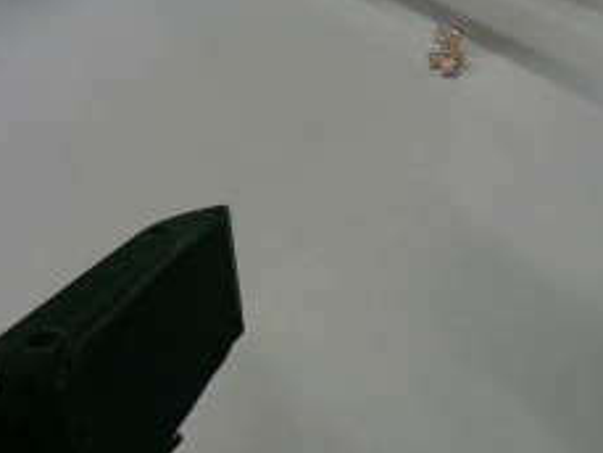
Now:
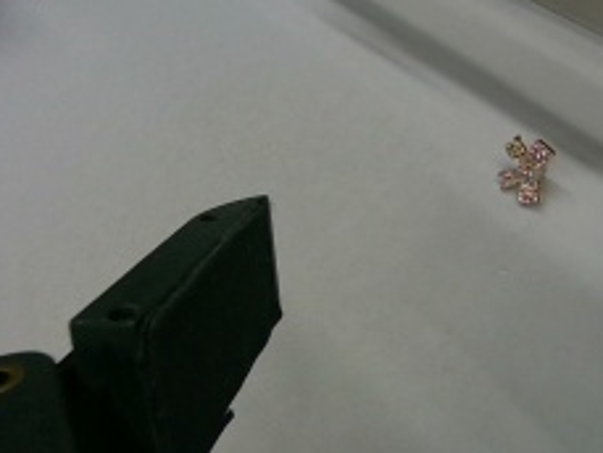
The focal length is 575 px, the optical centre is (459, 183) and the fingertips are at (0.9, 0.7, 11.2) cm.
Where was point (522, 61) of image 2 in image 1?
out of view
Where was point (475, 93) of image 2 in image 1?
[415, 9]
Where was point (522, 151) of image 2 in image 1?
[443, 36]
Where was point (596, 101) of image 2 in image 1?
[502, 9]
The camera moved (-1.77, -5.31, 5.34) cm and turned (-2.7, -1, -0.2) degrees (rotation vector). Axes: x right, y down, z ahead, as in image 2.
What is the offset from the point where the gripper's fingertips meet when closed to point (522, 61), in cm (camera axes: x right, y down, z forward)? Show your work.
In image 1: out of view, so can't triangulate
Estimated depth ≈ 17.5 cm
Right of the camera = (x - centre x) * depth / focal length = (522 - 459) * 17.5 / 575 = 1.9 cm
Down from the camera = (y - centre y) * depth / focal length = (61 - 183) * 17.5 / 575 = -3.7 cm
Offset = (right, down, depth) - fingertips = (1.9, -3.7, 17.5) - (0.9, 0.7, 11.2) = (1.0, -4.4, 6.3) cm
If I closed now, would that point be between the fingertips? no
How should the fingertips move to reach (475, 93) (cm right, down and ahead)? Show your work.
In image 1: (415, 9)
Lens distortion: small
Without the rotation = (415, 9) rotated by (2.7, 1, 0.2) degrees = (425, -21)
Parallax in y = -21 - 93 = -114 px
Pixels from centre = -21 - 183 = -204 px
Depth = (focal length * move down - pixels from centre * move ahead) / parallax = (575 * (-5.31) - (-204) * 5.34) / (-114) = (-3053.25 - (-1089.36)) / (-114) = -1963.89 / (-114) = 17.2 cm
Right of the camera = (x - centre x) * depth / focal length = (475 - 459) * 17.2 / 575 = 0.5 cm
Down from the camera = (y - centre y) * depth / focal length = (93 - 183) * 17.2 / 575 = -2.7 cm
Offset = (right, down, depth) - fingertips = (0.5, -2.7, 17.2) - (0.9, 0.7, 11.2) = (-0.4, -3.4, 6.0) cm
If I closed now, would that point be between the fingertips? no
